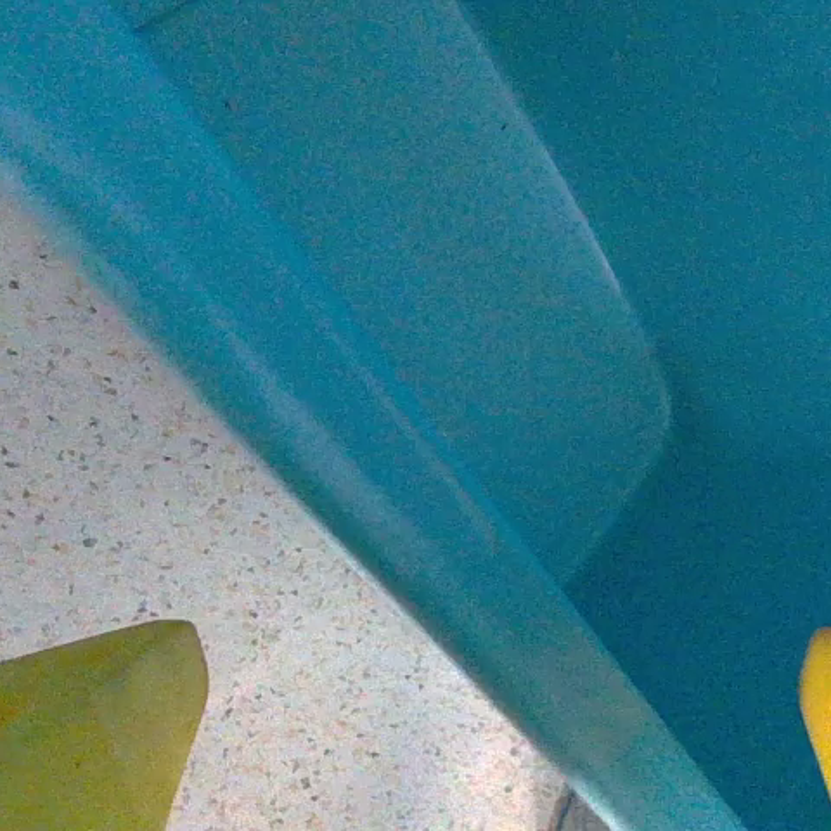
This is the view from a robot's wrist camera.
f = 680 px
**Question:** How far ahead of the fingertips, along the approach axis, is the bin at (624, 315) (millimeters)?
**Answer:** 219 mm or so.

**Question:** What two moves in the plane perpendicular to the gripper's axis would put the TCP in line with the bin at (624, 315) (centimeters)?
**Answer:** Move 5.3 cm right and 2.4 cm down.

